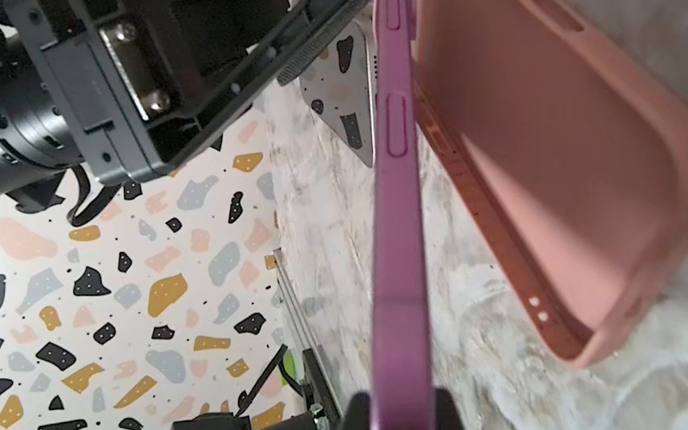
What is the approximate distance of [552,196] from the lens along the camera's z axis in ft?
0.44

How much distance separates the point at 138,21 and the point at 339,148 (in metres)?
0.20

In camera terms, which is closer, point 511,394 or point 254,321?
point 511,394

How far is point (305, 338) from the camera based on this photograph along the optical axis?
657 mm

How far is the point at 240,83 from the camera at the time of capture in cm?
16.7

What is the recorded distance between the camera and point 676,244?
0.326 ft

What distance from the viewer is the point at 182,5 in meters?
0.18

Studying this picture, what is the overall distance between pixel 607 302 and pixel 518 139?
0.144 ft

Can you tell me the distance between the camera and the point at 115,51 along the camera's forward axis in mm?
161

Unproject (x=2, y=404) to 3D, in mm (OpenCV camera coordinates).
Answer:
(-424, 212, 785)

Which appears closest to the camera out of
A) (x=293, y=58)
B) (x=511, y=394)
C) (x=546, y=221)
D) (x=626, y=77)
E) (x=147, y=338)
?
(x=626, y=77)

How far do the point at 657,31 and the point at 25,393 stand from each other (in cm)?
86.4

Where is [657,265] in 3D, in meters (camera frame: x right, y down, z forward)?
(0.062, 0.009, 0.105)

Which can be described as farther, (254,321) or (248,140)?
(254,321)

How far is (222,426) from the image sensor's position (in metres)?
0.51

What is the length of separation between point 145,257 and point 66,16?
25.19 inches

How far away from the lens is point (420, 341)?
0.08 m

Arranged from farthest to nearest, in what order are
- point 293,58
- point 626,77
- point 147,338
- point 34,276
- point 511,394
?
1. point 147,338
2. point 34,276
3. point 511,394
4. point 293,58
5. point 626,77

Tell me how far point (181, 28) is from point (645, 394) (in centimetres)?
16.8

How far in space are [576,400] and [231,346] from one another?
740 mm

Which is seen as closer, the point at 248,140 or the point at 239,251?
the point at 248,140

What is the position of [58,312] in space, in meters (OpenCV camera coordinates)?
(-0.360, 0.107, 0.768)

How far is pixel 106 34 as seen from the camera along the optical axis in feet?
0.52
